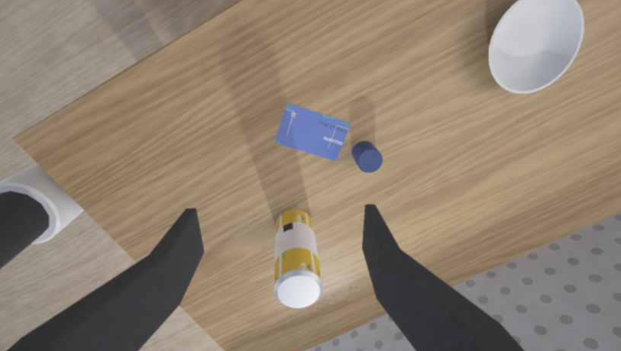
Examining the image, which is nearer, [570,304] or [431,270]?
[431,270]

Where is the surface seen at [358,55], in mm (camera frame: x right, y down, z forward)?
(57, -142, 366)

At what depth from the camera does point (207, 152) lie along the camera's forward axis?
398 millimetres

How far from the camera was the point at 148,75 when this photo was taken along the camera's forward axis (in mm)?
356

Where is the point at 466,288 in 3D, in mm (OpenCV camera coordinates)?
(374, 272, 744)

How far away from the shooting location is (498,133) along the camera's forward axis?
42.2 cm

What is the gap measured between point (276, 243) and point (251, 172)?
99 mm

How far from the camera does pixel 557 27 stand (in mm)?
364

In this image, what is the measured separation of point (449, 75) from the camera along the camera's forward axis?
15.17 inches

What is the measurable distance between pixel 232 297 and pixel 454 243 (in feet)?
1.199

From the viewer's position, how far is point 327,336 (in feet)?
1.815

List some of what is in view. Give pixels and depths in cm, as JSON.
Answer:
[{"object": "card", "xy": [312, 132], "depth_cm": 39.8}, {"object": "can", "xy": [296, 261], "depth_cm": 33.6}, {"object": "bowl", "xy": [535, 41], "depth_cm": 37.3}, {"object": "cylinder", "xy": [367, 156], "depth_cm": 38.2}]

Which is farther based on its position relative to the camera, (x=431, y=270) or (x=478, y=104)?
(x=431, y=270)

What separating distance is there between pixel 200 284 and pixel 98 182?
0.680ft

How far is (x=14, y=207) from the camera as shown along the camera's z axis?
0.357 m

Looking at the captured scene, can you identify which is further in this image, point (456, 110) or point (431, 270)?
point (431, 270)

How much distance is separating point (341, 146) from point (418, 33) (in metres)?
0.160

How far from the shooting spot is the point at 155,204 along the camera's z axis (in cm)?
42.1
